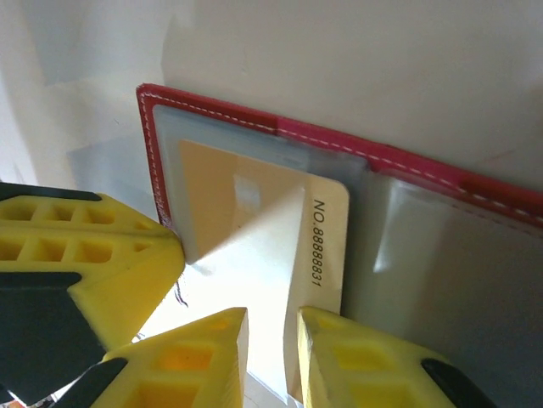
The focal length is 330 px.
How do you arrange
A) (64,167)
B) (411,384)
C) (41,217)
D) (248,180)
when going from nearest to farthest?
(411,384) → (248,180) → (41,217) → (64,167)

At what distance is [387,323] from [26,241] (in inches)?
4.16

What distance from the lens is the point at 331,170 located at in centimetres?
7.0

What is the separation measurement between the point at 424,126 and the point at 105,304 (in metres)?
0.10

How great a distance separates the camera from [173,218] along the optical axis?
122 mm

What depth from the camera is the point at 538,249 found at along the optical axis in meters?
0.06

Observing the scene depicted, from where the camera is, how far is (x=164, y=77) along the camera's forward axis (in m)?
0.11

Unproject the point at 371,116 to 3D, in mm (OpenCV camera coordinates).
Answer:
(20, -17, 66)

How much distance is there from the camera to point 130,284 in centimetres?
10.5

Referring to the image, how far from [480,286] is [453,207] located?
0.056 feet

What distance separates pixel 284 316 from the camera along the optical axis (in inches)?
3.92

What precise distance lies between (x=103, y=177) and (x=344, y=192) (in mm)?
157

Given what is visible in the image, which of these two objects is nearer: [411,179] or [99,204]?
[411,179]

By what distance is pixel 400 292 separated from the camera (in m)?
0.08

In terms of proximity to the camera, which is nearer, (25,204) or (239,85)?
(239,85)

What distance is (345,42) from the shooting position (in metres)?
0.06

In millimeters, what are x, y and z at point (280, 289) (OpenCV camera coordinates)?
(3, 24, 95)

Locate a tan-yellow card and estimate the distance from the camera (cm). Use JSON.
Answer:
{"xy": [246, 200], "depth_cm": 8.9}
